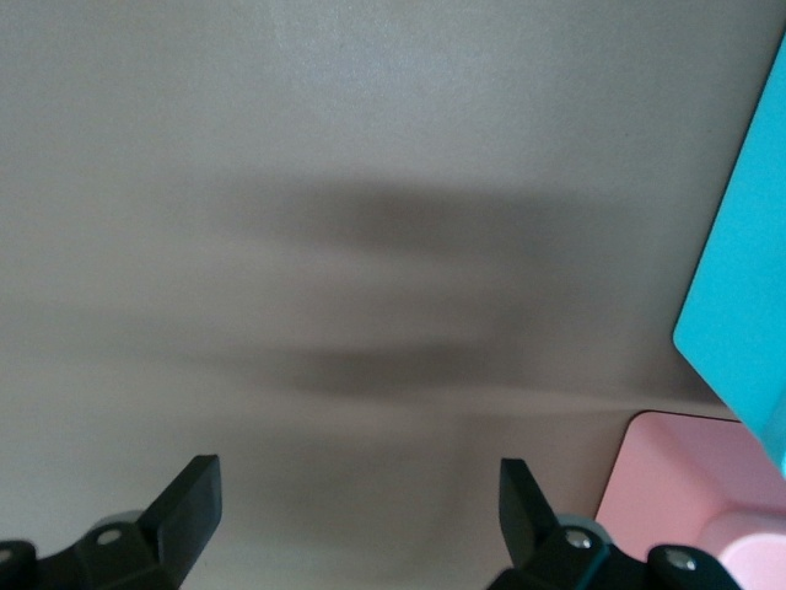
Vertical offset of the pink bin at (673, 492) w.r.t. gripper axis, tool frame. Use millimetres. No need to be exact. Digits only. Count up as positive.
Answer:
-41
How far would my fingertips travel in a straight line to get to the blue bin at (747, 258) in millimetres? No need to be exact. Digits only.
Answer:
189
Looking at this frame, should the TCP go left to align with the pink bin at (673, 492)?
Answer:
No.
After going 28 millimetres forward, am I still short of the pink bin at (673, 492)?
Answer:
Yes.
